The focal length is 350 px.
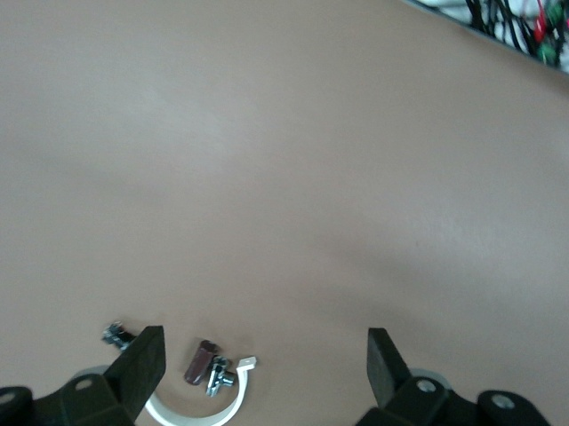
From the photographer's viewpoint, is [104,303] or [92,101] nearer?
[92,101]

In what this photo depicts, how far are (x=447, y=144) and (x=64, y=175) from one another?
0.565 m

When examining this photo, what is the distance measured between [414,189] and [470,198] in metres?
0.086

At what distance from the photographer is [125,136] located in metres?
0.498

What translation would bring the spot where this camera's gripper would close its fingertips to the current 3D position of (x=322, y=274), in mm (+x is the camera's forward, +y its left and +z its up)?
(357, -63, -25)

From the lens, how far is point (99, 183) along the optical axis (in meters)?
0.505

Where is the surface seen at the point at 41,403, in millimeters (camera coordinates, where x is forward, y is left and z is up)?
(102, 73, -56)

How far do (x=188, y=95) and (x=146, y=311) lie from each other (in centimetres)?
33.1

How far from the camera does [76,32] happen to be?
0.482 meters

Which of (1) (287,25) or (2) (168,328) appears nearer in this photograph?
(1) (287,25)

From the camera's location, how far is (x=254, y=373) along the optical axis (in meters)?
0.537

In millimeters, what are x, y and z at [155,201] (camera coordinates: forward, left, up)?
(509, 195, 22)

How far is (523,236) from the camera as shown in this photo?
517 mm

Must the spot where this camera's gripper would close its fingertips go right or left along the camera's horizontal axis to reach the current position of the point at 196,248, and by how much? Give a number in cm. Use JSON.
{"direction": "left", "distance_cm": 12.6}

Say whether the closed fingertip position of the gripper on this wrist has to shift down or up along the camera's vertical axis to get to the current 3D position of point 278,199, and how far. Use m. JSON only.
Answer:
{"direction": "up", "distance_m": 0.088}

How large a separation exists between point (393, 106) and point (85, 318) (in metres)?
0.563

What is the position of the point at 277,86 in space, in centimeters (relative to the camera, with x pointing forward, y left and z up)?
(49.2, 1.4, 18.7)

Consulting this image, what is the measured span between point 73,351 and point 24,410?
0.533 meters

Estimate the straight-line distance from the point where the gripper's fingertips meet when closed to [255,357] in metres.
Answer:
0.404

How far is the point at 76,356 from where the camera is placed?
1.750ft

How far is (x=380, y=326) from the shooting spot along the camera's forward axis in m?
0.530

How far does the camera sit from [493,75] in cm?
49.1

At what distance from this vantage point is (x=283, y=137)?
1.638 ft

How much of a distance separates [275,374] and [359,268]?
0.214m
